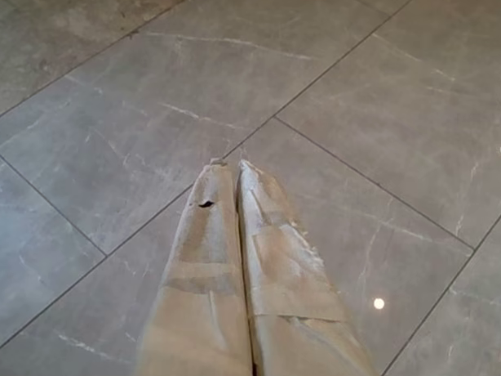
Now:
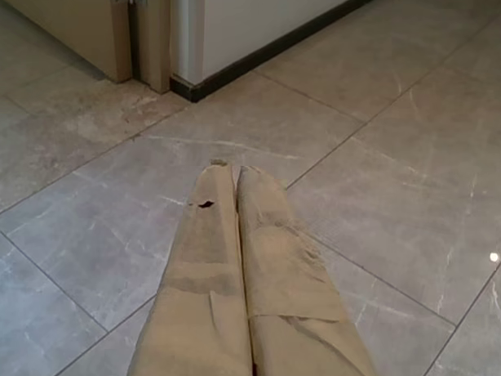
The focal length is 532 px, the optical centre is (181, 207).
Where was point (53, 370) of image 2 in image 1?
[50, 296]
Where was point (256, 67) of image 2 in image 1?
out of view
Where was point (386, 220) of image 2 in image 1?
[407, 130]
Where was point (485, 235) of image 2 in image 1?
out of view
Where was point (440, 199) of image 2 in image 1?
[467, 107]
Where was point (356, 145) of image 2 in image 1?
[379, 43]
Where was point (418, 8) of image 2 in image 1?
out of view
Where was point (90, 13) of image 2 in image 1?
out of view
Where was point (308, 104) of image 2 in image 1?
out of view
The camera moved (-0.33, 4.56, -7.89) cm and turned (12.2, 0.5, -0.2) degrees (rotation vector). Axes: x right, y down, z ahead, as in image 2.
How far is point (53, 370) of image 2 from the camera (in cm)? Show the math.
In image 1: (50, 296)
Lens distortion: small
Without the rotation = (50, 296) rotated by (-12.2, -0.5, 0.2) degrees = (36, 419)
Shift in y = 419 - 370 = 49 px
Pixels from centre = 419 - 207 = 212 px
Depth = (focal length * move down - pixels from centre * move ahead) / shift = (532 * 4.56 - 212 * (-7.89)) / 49 = (2425.92 - (-1672.68)) / 49 = 4098.6 / 49 = 83.6 cm
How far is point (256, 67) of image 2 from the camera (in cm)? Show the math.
In image 1: out of view, so can't triangulate
Depth ~ 152.4 cm
